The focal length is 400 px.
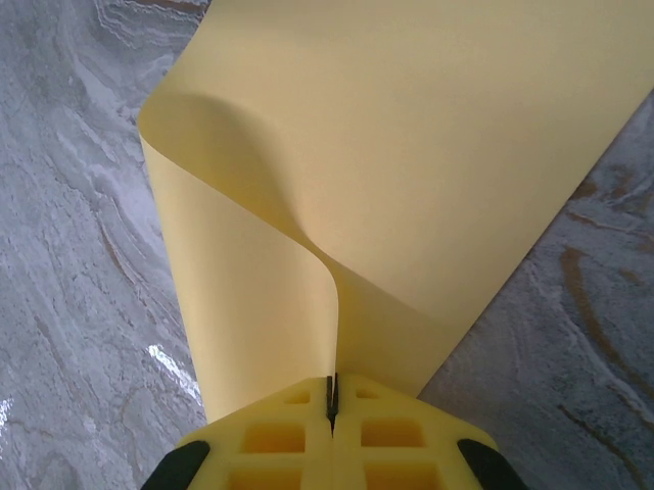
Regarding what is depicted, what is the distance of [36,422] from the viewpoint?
0.545 feet

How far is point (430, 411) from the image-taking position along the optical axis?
0.07 metres

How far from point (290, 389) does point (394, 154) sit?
0.174ft

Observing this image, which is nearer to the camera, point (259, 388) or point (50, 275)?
point (259, 388)

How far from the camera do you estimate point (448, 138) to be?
0.254 ft

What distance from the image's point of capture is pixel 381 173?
0.276ft

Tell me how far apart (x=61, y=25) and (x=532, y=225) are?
0.16m

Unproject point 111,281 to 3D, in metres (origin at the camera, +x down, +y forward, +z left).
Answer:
(0.012, 0.133, 0.073)

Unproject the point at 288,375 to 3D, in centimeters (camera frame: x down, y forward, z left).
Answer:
(3.2, 9.9, 1.0)

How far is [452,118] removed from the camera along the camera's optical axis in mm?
77

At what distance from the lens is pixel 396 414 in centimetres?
7.1

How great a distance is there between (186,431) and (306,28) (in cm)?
11.9

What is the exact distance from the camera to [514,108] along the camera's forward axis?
0.07 m

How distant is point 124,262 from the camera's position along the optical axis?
0.13m

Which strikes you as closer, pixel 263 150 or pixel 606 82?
pixel 606 82

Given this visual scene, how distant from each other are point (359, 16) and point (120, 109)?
82mm

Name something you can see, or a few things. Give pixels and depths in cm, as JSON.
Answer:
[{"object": "sheet", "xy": [409, 133], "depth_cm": 8.1}]

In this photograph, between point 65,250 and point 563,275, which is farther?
point 65,250
